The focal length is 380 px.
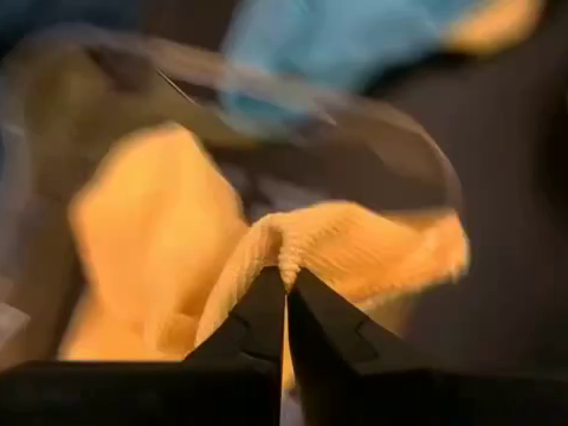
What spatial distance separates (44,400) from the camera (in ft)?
0.11

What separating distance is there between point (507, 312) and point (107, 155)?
0.27 m

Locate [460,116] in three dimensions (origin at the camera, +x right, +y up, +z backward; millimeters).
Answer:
(111, 61, -252)

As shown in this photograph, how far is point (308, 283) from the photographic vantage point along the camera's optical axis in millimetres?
93

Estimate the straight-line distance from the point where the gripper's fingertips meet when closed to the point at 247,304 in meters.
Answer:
0.03

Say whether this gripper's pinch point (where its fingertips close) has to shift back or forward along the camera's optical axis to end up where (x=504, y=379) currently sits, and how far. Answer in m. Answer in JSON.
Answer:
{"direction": "back", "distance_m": 0.073}

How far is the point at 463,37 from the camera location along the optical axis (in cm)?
23.3

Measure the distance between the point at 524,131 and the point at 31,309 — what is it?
0.34 m

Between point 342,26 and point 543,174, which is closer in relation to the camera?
point 342,26

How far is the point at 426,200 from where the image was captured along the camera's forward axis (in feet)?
0.80

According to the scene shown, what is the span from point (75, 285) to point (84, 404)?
24.3 cm

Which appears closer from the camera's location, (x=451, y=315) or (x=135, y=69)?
(x=451, y=315)

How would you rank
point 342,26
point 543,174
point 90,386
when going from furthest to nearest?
point 543,174 → point 342,26 → point 90,386

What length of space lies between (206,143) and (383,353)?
219mm

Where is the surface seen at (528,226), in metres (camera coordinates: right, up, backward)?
(0.144, -0.008, -0.238)

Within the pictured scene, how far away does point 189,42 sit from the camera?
269 millimetres

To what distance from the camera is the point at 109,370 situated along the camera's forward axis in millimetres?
33

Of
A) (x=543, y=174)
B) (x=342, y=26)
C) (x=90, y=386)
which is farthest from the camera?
(x=543, y=174)

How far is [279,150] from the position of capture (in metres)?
0.25

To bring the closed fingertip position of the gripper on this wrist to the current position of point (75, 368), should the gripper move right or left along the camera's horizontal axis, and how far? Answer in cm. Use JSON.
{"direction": "left", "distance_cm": 2.0}

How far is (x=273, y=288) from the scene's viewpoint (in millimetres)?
89

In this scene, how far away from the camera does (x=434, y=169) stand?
24.6 centimetres

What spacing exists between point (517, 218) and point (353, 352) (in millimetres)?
218

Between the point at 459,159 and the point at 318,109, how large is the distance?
93 millimetres

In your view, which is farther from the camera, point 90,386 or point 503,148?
point 503,148

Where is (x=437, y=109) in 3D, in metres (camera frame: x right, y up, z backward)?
(0.097, 0.066, -0.253)

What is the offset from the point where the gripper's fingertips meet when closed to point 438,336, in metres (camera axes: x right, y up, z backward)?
(0.087, -0.052, -0.117)
